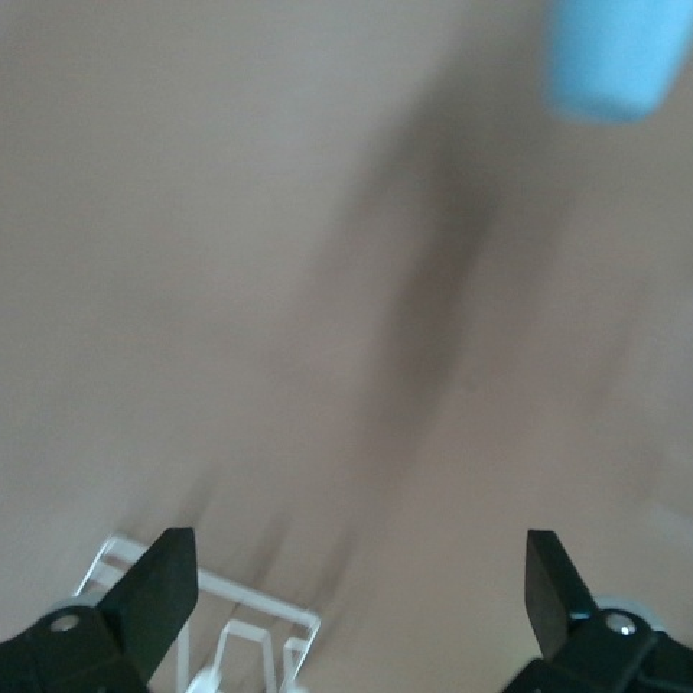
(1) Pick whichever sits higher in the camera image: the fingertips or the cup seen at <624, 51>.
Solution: the cup seen at <624, 51>
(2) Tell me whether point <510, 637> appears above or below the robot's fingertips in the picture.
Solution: below
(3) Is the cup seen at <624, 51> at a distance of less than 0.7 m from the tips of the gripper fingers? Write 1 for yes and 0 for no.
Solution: 1
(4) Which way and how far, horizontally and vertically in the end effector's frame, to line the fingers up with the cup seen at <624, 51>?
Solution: right 0.133 m, up 0.212 m
